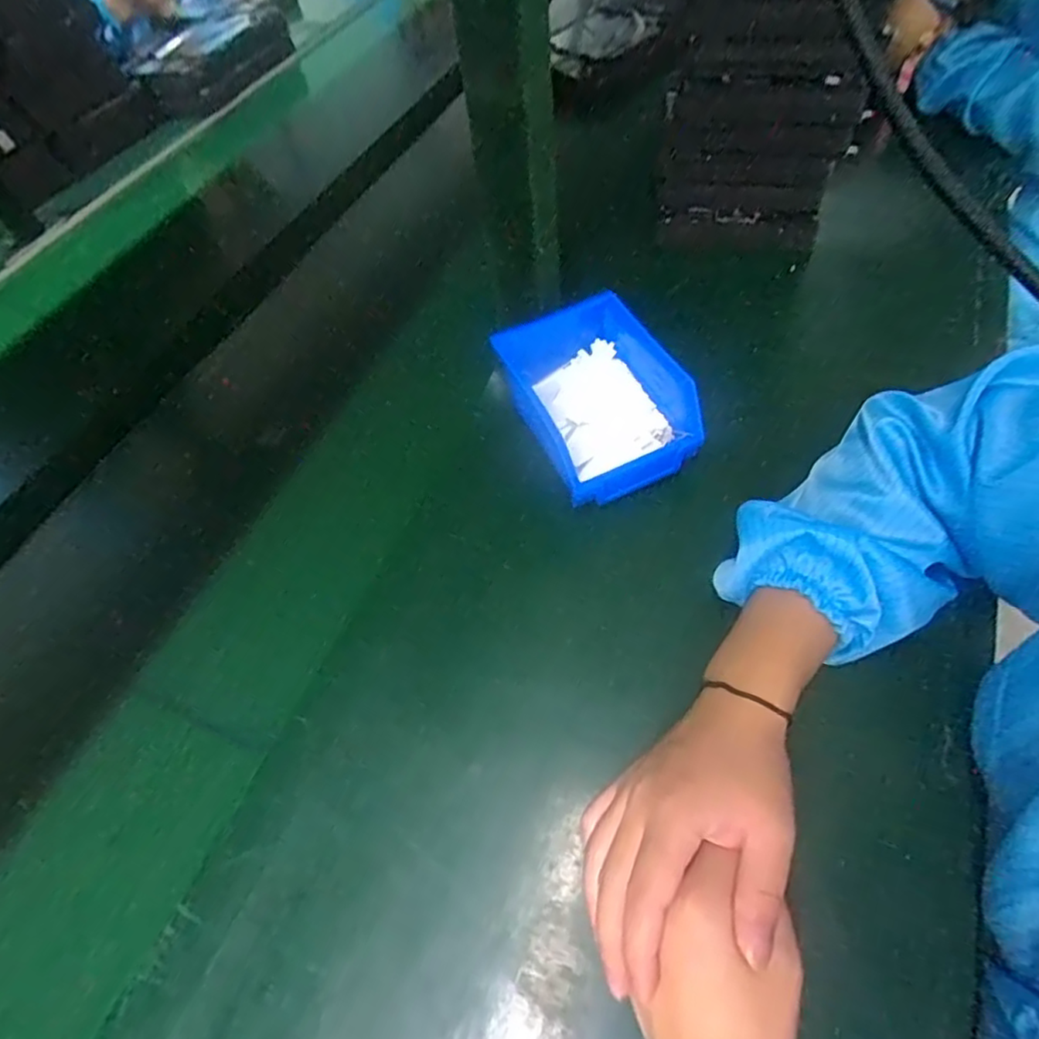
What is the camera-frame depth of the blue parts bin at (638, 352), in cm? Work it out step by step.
Edges: (567, 306), (644, 487)
Actual span parallel to the image plane ≈ 14.9 cm
Span in the image = √((644 - 567)² + (487 - 306)²) = 197 px
Focal length ≈ 620 px
Depth = focal length · actual span / span in the image = 620 · 14.9 / 197 = 46.9 cm
